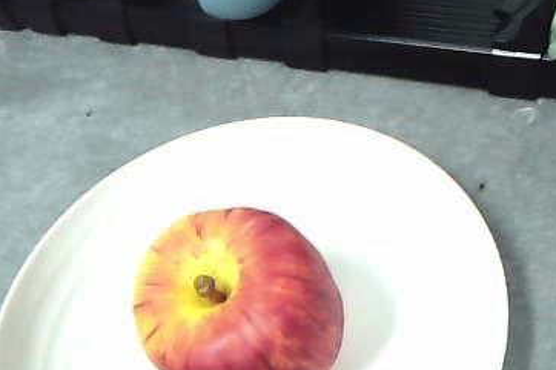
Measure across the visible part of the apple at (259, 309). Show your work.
Real size ≈ 6.9 cm
Edge pixels: (134, 309), (341, 309)
Size in pixels = 341 - 134 = 207 px
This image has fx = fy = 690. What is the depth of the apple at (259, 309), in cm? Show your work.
Distance from the camera = focal length · real size / size in pixels = 690 · 6.9 / 207 = 23.0 cm
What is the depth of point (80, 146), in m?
0.367
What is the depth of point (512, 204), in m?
0.304
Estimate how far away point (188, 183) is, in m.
0.321
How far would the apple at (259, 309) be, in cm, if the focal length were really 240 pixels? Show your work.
Distance from the camera = focal length · real size / size in pixels = 240 · 6.9 / 207 = 8.0 cm
